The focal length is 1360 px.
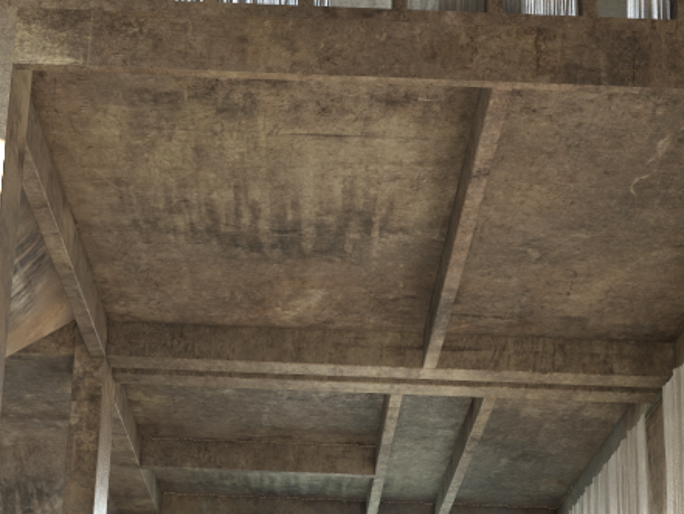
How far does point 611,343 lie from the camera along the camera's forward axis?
1984 cm

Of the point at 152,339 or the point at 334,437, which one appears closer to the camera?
the point at 152,339

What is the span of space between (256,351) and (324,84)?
6.31 meters

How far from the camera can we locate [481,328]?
19.6 m

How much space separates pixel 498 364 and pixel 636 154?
5202mm

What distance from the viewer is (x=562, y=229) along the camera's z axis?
16808 millimetres

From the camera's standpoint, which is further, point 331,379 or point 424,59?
point 331,379

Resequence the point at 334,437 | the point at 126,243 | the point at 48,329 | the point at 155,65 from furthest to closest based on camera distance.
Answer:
1. the point at 334,437
2. the point at 48,329
3. the point at 126,243
4. the point at 155,65

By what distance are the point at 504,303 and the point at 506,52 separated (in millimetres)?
6246

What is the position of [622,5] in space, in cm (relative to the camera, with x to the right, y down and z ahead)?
(389, -339, 2018)

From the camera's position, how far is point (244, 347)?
1964 cm

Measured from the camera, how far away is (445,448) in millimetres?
24661

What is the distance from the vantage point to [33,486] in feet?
77.7

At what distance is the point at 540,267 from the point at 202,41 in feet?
21.0

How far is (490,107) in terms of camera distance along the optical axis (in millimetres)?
13430

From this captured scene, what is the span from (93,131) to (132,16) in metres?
2.21

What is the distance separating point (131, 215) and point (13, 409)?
6.32m

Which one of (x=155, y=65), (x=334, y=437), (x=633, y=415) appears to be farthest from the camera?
(x=334, y=437)

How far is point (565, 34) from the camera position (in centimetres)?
1321

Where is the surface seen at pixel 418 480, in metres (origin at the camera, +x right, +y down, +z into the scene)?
(1.50, 4.34, 26.61)

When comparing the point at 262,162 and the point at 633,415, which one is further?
the point at 633,415

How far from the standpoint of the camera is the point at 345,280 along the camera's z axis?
1828 centimetres

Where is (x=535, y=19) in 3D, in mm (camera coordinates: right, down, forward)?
(1771, -2113, 13272)
